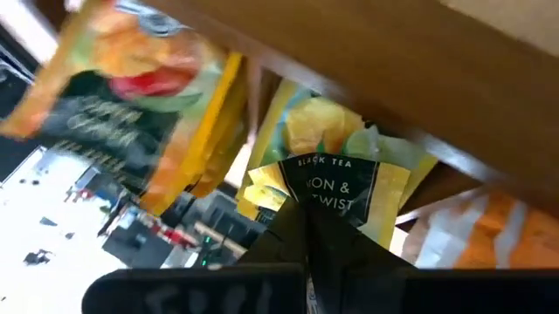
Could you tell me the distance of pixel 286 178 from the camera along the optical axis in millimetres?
101

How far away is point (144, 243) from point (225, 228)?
929mm

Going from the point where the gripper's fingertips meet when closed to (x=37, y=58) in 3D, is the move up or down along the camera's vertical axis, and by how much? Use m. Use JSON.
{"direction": "up", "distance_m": 0.169}

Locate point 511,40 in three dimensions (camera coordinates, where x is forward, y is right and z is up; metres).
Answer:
(0.091, 0.075, 0.039)

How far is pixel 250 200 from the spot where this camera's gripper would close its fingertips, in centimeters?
2.3

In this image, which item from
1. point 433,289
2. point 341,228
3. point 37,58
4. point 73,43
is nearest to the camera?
point 433,289

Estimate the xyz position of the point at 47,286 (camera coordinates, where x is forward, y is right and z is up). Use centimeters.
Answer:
(376.7, -315.4, -171.1)

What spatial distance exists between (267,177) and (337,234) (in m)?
0.037

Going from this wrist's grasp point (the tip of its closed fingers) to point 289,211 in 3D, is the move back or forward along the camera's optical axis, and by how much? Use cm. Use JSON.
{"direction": "back", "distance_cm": 1.9}

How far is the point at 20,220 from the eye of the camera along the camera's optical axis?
383.8 centimetres

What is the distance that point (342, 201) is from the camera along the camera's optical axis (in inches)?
3.96

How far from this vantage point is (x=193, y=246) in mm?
3183

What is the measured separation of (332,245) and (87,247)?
16.056 feet

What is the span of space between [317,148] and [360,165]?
0.054 feet

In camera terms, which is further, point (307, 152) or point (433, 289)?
point (307, 152)

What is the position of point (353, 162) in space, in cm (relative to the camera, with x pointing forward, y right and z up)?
(10.2, 2.6, -0.1)

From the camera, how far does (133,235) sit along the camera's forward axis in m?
3.007

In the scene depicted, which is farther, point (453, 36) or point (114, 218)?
point (114, 218)

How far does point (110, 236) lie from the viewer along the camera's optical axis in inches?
115.37

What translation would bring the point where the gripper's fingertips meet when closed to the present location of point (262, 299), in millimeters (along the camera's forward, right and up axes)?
(-73, -13, 1)

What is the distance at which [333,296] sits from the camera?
2.75 inches

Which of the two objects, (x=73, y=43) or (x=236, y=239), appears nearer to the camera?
(x=73, y=43)

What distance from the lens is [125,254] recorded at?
294.8 cm

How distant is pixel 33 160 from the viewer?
418.1 cm

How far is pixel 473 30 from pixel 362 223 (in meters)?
0.075

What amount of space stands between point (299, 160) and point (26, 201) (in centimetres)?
529.1

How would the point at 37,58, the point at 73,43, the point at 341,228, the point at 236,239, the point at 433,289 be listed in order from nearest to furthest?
the point at 433,289, the point at 341,228, the point at 73,43, the point at 37,58, the point at 236,239
